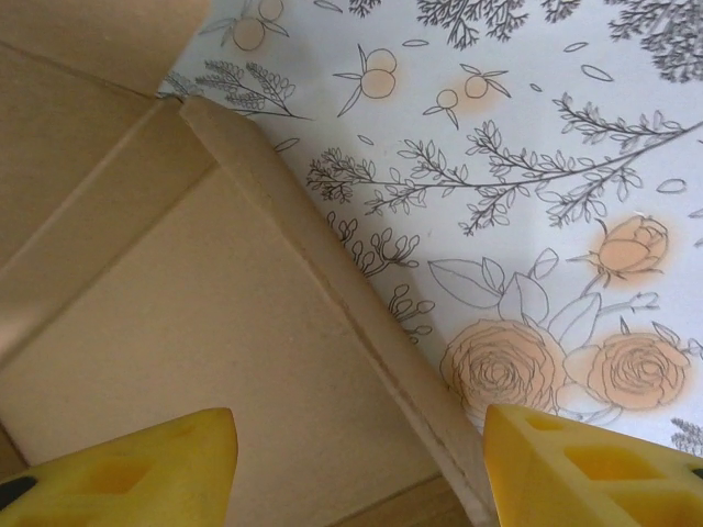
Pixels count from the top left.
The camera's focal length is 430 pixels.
| distant one of point 556,349, point 258,435 | point 258,435 |
| deeper object, point 467,198 vs point 287,478 | point 287,478 |
| camera-to-point 307,170 distance | 14.8 centimeters |
| point 49,193 camera depth | 11.7 centimeters |
| point 292,46 camera depth | 14.1 centimeters |
